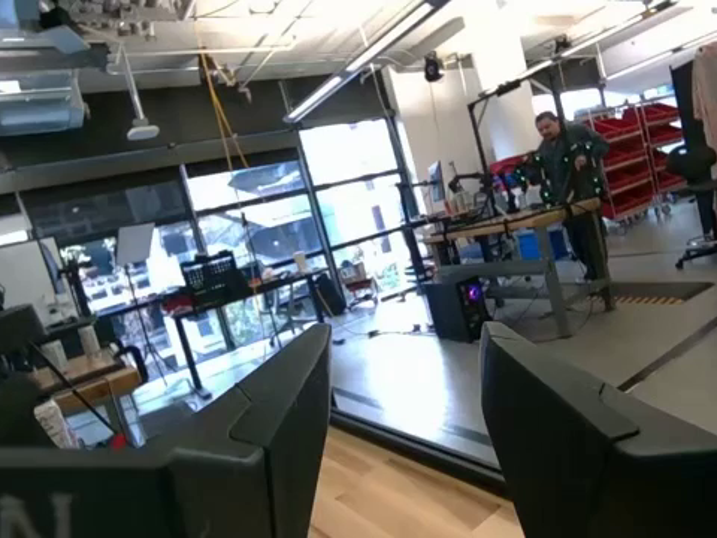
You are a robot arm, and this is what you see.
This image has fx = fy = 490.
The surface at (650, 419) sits 62 mm from the camera.
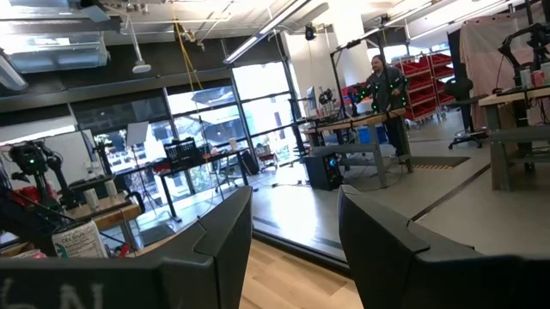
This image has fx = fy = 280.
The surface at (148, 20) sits 3686 mm from the camera.
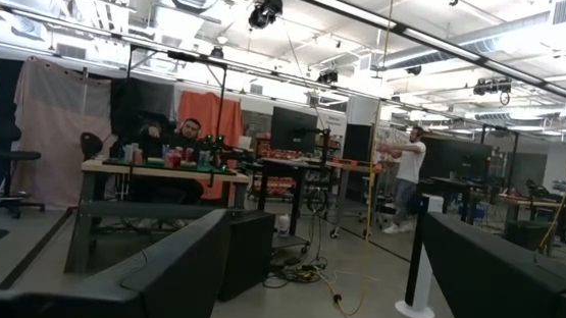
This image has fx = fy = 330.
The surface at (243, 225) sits 2064 mm from the camera.
